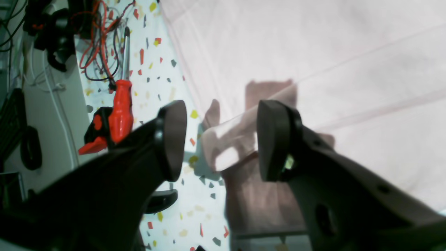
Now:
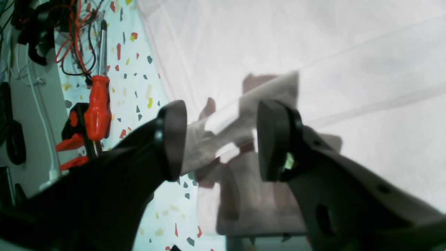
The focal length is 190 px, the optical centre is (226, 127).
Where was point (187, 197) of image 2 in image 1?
[213, 197]
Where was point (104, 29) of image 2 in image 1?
[127, 35]
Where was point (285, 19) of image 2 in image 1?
[316, 20]
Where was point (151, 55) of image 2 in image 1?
[175, 59]
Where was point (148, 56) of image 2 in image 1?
[172, 60]
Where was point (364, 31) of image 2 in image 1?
[398, 30]
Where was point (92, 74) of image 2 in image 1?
[116, 79]
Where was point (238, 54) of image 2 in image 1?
[266, 56]
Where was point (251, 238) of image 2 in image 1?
[282, 237]
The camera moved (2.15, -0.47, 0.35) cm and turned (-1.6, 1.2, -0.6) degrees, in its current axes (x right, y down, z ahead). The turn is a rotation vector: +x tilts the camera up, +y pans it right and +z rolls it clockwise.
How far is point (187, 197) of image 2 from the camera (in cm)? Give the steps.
Match in image 1: (213, 197)
Lens distortion: small
With the camera's turn undone = (213, 197) rotated by (1.6, -1.2, 0.6) degrees = (208, 191)
Parallax in x = 208 - 187 = 21 px
Pixels from centre = 208 - 226 = -18 px
Depth = (focal length * move right - pixels from centre * move ahead) / parallax = (190 * 2.15 - (-18) * 0.35) / 21 = (408.5 - (-6.3)) / 21 = 414.8 / 21 = 19.8 cm
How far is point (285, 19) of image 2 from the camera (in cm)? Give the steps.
Match in image 1: (316, 20)
Lens distortion: small
With the camera's turn undone = (316, 20) rotated by (1.6, -1.2, 0.6) degrees = (314, 15)
Parallax in x = 314 - 285 = 29 px
Pixels from centre = 314 - 226 = 88 px
Depth = (focal length * move right - pixels from centre * move ahead) / parallax = (190 * 2.15 - 88 * 0.35) / 29 = (408.5 - 30.8) / 29 = 377.7 / 29 = 13.0 cm
